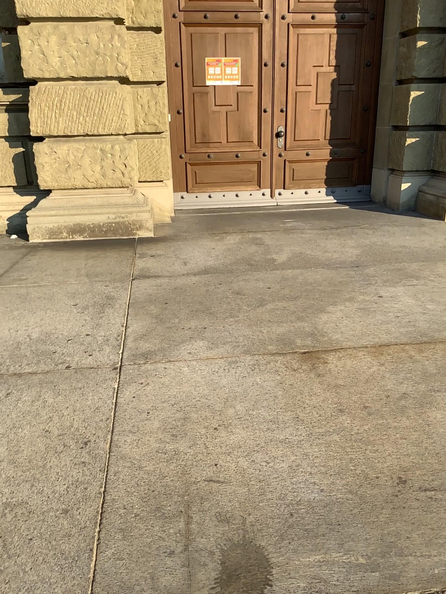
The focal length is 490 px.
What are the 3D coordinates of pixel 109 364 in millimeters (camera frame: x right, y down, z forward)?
(-566, 370, 2473)

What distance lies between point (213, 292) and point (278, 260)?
36.4 inches

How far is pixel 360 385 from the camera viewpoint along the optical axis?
88.0 inches

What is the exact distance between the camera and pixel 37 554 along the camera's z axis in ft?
4.62

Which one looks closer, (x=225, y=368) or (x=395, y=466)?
(x=395, y=466)

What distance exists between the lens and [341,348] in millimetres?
2605

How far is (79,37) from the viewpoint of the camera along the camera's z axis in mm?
4504

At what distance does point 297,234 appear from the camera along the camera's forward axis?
193 inches

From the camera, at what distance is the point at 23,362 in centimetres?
251

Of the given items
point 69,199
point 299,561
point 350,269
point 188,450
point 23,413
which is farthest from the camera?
point 69,199

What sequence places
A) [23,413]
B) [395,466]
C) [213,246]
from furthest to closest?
[213,246] → [23,413] → [395,466]

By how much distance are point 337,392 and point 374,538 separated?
802mm

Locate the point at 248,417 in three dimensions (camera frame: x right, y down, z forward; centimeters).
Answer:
(11, 52, 202)

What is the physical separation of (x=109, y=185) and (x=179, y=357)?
2984 mm

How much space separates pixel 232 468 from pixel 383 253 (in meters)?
3.02

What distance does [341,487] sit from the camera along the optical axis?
1.63 m

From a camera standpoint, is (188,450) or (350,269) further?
(350,269)

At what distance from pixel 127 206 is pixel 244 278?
181cm

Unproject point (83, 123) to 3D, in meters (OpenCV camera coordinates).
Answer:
(-1.34, -1.62, 4.77)

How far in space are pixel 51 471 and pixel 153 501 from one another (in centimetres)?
41

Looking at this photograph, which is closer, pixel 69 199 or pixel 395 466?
pixel 395 466

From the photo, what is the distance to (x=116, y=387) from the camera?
2266 mm

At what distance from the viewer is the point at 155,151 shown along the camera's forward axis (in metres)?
4.94
